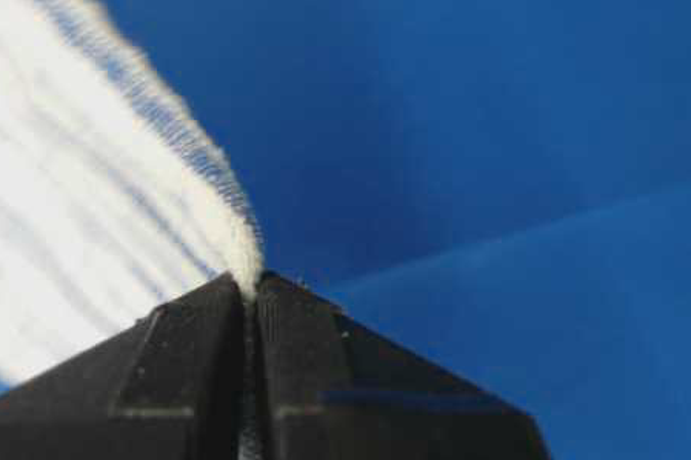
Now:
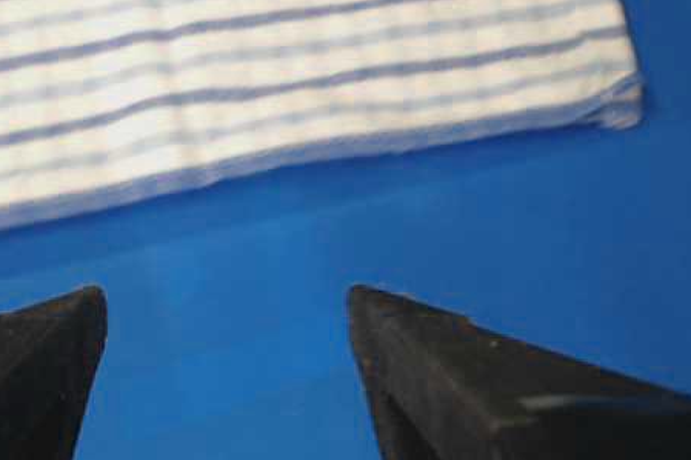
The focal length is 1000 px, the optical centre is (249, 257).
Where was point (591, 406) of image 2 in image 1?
on the gripper
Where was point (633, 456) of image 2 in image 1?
on the gripper
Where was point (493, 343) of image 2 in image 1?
on the gripper
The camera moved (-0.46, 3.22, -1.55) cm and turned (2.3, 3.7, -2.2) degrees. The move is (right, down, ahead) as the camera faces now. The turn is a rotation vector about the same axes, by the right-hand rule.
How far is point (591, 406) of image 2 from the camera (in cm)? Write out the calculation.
In image 1: it moves with the camera, so can't triangulate
Depth by eye ≈ 8.9 cm
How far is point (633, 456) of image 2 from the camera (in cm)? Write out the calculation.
In image 1: it moves with the camera, so can't triangulate
Depth by eye ≈ 8.2 cm
